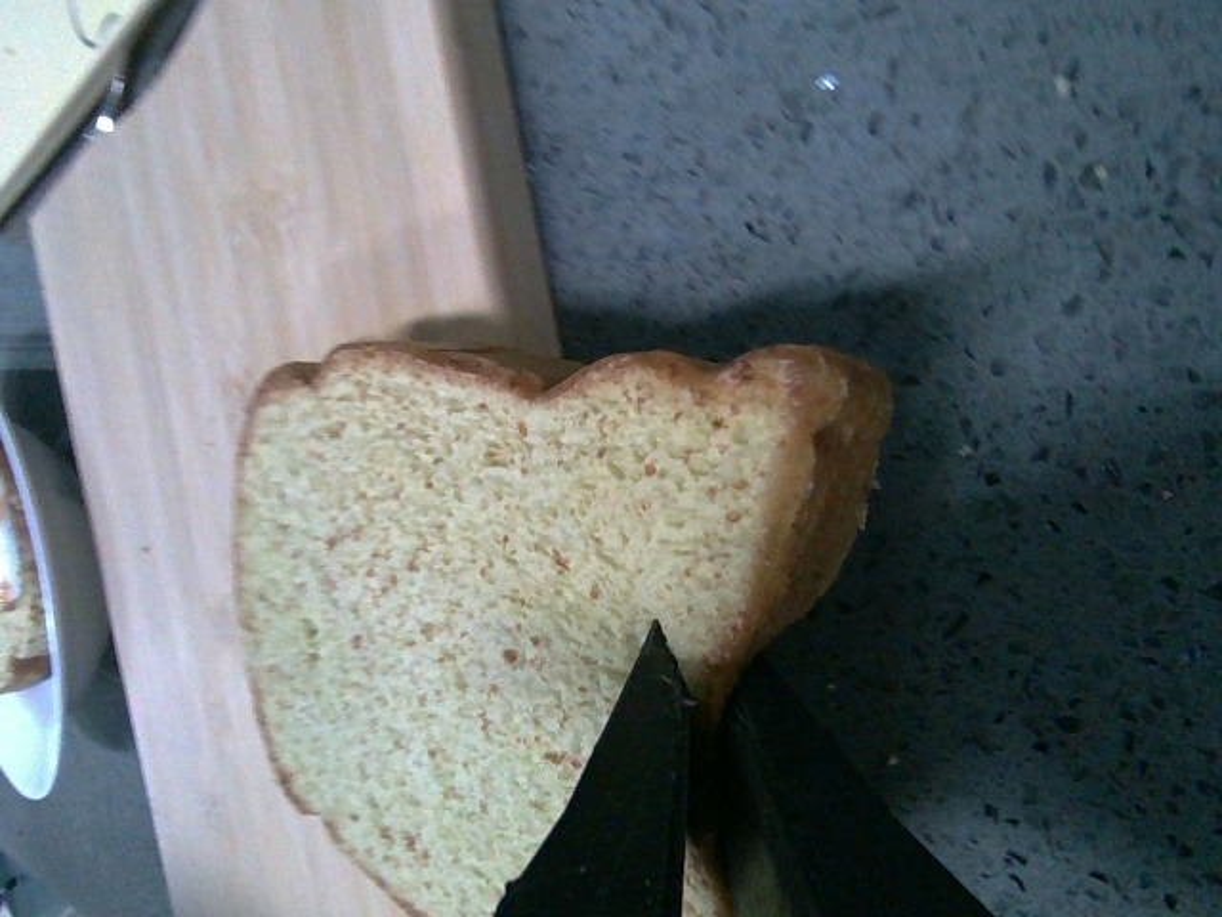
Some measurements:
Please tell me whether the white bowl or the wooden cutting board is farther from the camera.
white bowl
